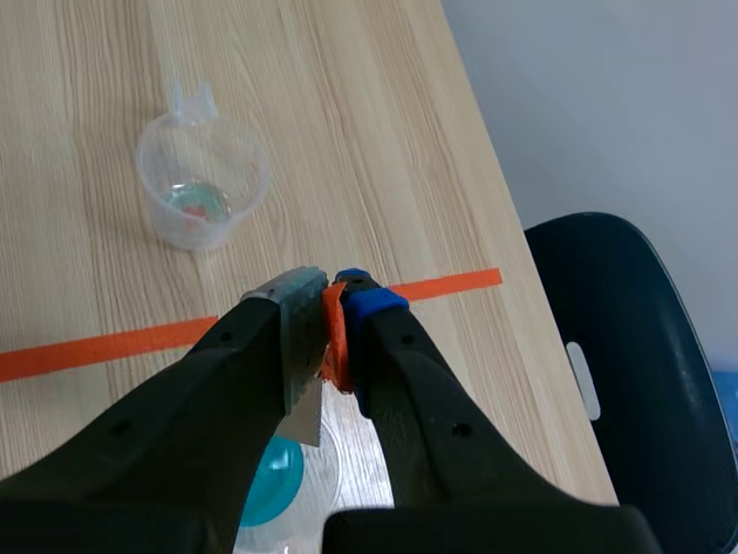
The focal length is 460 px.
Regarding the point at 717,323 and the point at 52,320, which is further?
the point at 717,323

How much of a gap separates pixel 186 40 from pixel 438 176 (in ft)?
1.016

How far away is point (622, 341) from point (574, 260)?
0.122 meters

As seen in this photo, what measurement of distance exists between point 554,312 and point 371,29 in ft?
1.473

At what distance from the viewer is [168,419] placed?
66 mm

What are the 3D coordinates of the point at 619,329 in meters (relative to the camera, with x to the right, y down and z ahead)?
(0.328, 0.069, 0.593)

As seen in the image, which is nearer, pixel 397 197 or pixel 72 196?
pixel 72 196

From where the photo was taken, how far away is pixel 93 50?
1.367ft

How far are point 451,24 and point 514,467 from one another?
988mm

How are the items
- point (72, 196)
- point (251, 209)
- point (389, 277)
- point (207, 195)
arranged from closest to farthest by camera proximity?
point (251, 209) < point (72, 196) < point (207, 195) < point (389, 277)

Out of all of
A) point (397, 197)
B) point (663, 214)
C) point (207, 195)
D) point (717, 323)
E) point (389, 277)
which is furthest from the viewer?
point (717, 323)

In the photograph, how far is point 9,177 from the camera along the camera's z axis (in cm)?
35.8

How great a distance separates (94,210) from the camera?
1.239 ft

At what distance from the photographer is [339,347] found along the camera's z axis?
0.353 feet

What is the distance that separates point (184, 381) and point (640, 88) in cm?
104.7

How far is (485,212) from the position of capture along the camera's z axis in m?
0.575

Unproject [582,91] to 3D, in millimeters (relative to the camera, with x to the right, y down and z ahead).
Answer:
(437, -379, 922)

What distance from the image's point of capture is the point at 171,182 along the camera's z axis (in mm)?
412

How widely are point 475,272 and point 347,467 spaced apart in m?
0.262

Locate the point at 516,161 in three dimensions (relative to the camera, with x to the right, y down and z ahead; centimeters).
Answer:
(36.7, -29.0, 113.6)

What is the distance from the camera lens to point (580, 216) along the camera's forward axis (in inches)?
23.73

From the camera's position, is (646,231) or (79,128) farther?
(646,231)

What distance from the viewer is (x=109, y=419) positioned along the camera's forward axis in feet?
0.213
